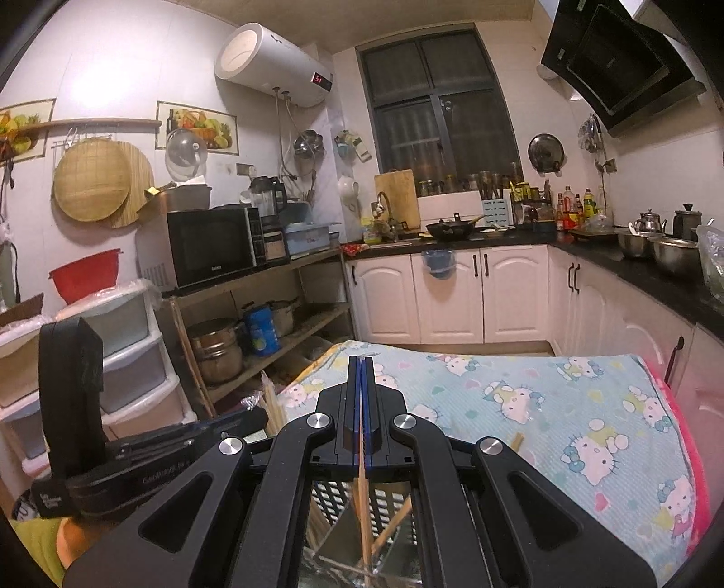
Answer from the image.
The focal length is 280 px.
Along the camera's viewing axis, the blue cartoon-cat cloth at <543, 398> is 37.8 centimeters out.
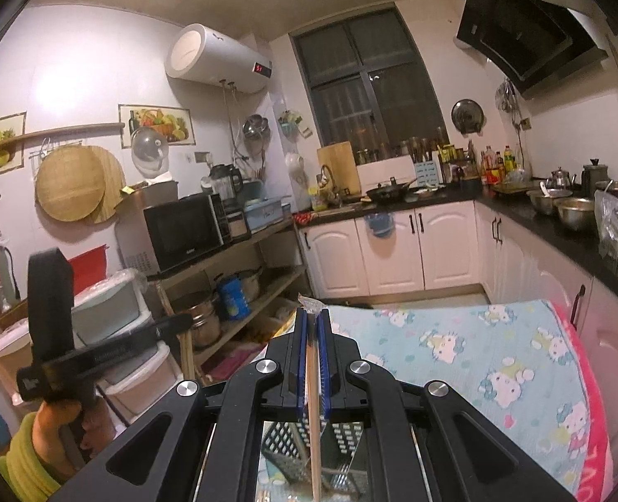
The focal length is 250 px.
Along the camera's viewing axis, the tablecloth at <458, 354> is 42.9 centimeters out.
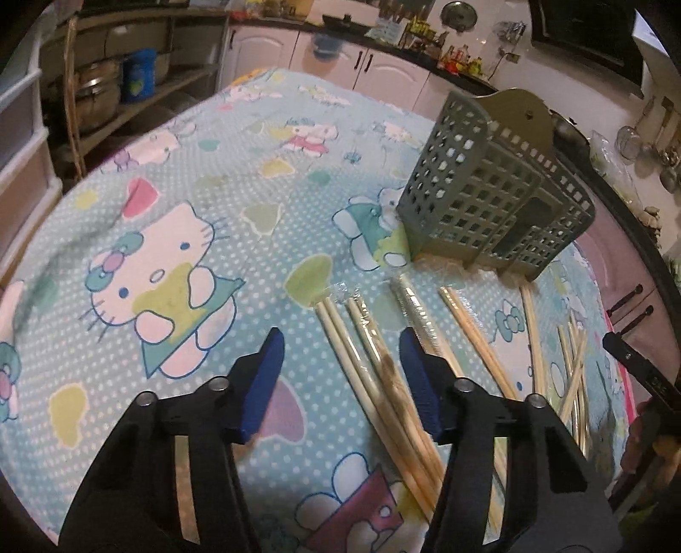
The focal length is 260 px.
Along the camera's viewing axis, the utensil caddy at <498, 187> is 15.0 centimeters out.
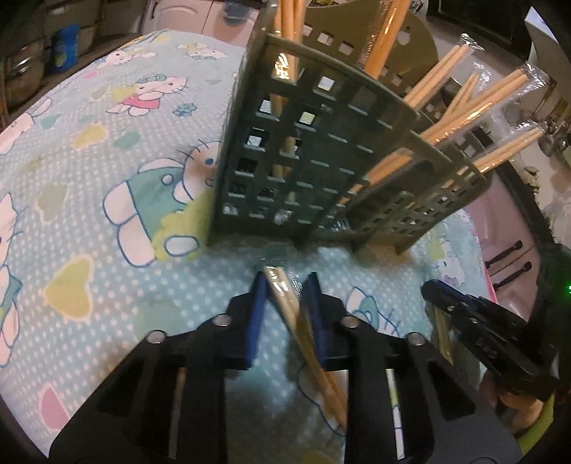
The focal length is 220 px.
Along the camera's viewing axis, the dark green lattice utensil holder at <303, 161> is 8.7 centimeters out.
